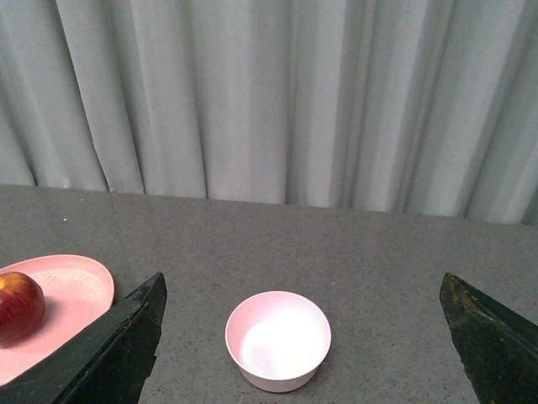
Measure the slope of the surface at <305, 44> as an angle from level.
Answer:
87 degrees
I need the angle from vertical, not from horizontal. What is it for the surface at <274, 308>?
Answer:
25 degrees
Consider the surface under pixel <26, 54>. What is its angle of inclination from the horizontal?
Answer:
88 degrees
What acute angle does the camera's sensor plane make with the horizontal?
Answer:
60 degrees
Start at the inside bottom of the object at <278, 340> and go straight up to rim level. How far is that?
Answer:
38 mm
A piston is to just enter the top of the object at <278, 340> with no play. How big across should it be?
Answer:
117 mm
